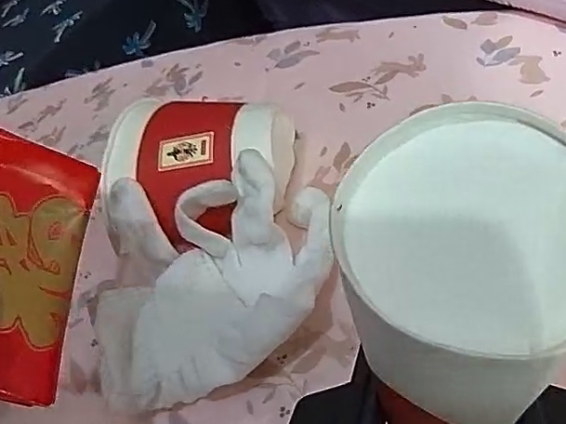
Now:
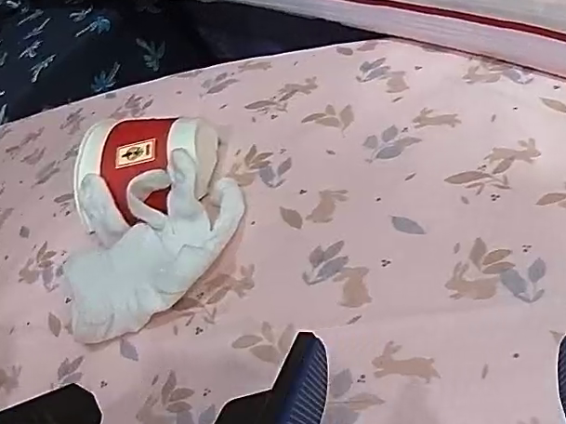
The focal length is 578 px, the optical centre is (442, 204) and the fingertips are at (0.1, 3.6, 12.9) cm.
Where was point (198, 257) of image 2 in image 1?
[282, 313]
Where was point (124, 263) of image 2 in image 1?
[175, 314]
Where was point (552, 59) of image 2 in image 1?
out of view
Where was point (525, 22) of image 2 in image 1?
out of view
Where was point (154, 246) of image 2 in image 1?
[217, 290]
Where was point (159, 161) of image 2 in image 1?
[220, 166]
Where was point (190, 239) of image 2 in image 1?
[269, 283]
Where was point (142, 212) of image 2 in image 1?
[196, 234]
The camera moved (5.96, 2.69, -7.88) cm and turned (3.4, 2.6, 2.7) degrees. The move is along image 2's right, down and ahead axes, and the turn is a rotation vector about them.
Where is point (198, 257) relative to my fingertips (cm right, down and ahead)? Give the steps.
Same point in image 1: (282, 313)
Lens distortion: noticeable, but triangulation still works here
Without the rotation = (282, 313) rotated by (-3.4, -2.6, -2.7) degrees = (257, 359)
Disparity in y = 359 - 257 = 102 px
Pixels from centre = 359 - 204 = 155 px
Depth = (focal length * move down - pixels from centre * move ahead) / disparity = (578 * 2.69 - 155 * (-7.88)) / 102 = (1554.82 - (-1221.4)) / 102 = 2776.22 / 102 = 27.2 cm
Right of the camera ≈ -12.3 cm
Down from the camera ≈ 2.6 cm
Offset = (right, down, depth) - fingertips = (-12.3, 2.6, 27.2) - (0.1, 3.6, 12.9) = (-12.4, -1.0, 14.3) cm
Would the fingertips close on that exact spot? no
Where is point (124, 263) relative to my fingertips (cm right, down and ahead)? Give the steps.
Same point in image 1: (175, 314)
Lens distortion: noticeable, but triangulation still works here
Without the rotation = (175, 314) rotated by (-3.4, -2.6, -2.7) degrees = (145, 367)
Disparity in y = 367 - 263 = 104 px
Pixels from centre = 367 - 204 = 163 px
Depth = (focal length * move down - pixels from centre * move ahead) / disparity = (578 * 2.69 - 163 * (-7.88)) / 104 = (1554.82 - (-1284.44)) / 104 = 2839.26 / 104 = 27.3 cm
Right of the camera ≈ -17.0 cm
Down from the camera ≈ 3.1 cm
Offset = (right, down, depth) - fingertips = (-17.0, 3.1, 27.3) - (0.1, 3.6, 12.9) = (-17.1, -0.5, 14.4) cm
Would the fingertips close on that exact spot? no
